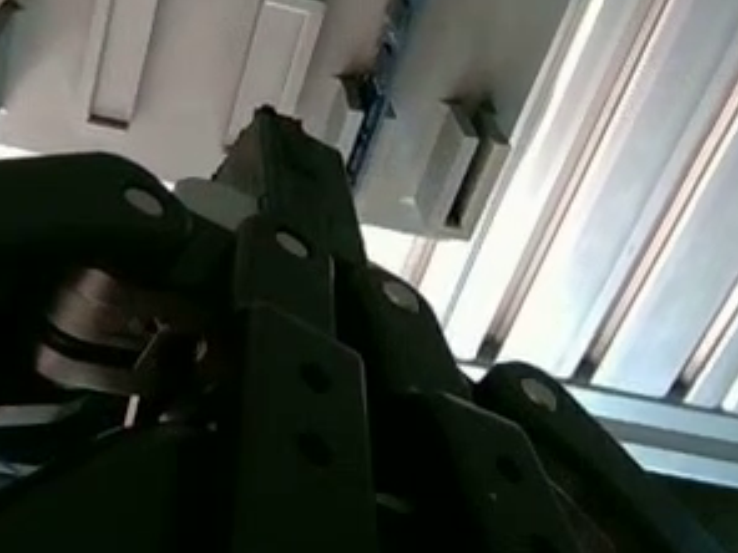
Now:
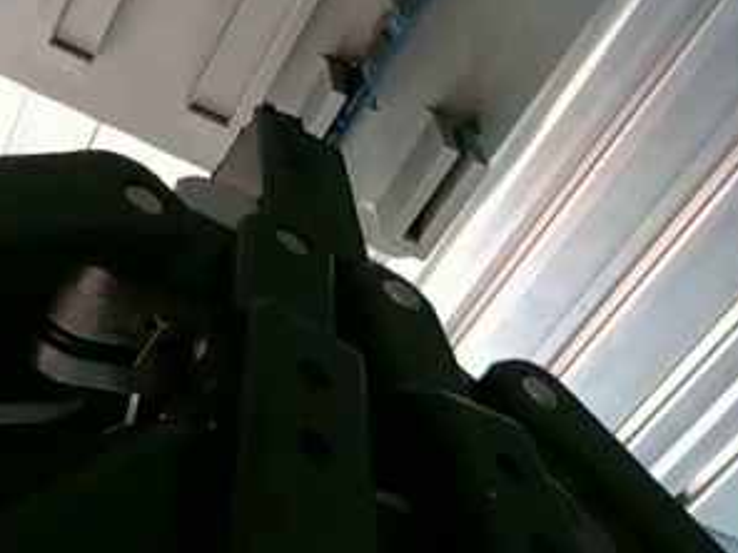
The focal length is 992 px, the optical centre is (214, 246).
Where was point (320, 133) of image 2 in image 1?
[344, 147]
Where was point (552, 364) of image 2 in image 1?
[613, 309]
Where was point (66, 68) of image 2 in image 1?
[107, 140]
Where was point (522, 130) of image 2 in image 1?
[534, 104]
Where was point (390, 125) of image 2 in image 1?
[410, 126]
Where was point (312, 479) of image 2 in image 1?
on the gripper
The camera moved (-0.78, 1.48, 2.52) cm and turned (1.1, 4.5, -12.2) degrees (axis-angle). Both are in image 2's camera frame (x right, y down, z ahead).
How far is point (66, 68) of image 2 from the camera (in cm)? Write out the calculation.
In image 1: (107, 140)
Lens distortion: small
Without the rotation = (107, 140) rotated by (-1.1, -4.5, 12.2) degrees = (51, 129)
Parallax in y = 129 − 68 = 61 px
Pixels from centre = 129 − 246 = -117 px
Depth = (focal length × move down − pixels from centre × move ahead) / parallax = (992 × 1.48 − (-117) × 2.52) / 61 = (1468.16 − (-294.84)) / 61 = 1763 / 61 = 28.9 cm
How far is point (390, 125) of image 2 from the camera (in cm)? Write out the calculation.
In image 1: (410, 126)
Lens distortion: small
Without the rotation = (410, 126) rotated by (-1.1, -4.5, 12.2) degrees = (349, 182)
Parallax in y = 182 − 125 = 57 px
Pixels from centre = 182 − 246 = -64 px
Depth = (focal length × move down − pixels from centre × move ahead) / parallax = (992 × 1.48 − (-64) × 2.52) / 57 = (1468.16 − (-161.28)) / 57 = 1629.44 / 57 = 28.6 cm
